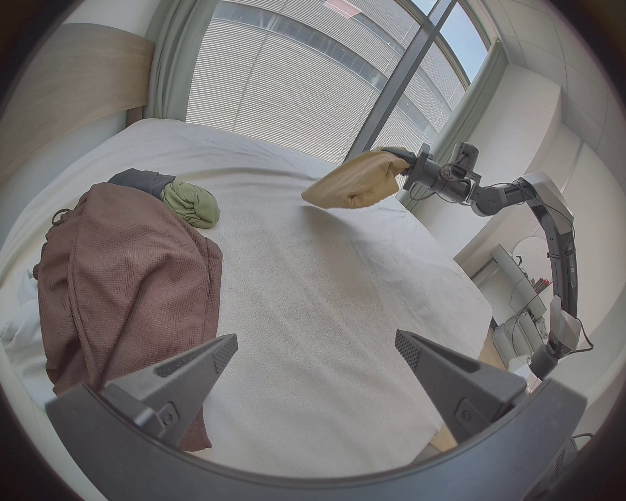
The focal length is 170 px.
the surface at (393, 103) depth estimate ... 39.7 inches
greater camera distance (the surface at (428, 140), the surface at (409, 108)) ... the surface at (428, 140)
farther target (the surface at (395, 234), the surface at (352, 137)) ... the surface at (352, 137)
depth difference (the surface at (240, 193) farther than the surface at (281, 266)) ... 3.9 inches
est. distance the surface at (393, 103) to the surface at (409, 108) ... 10.0 inches
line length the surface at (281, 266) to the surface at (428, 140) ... 82.0 inches
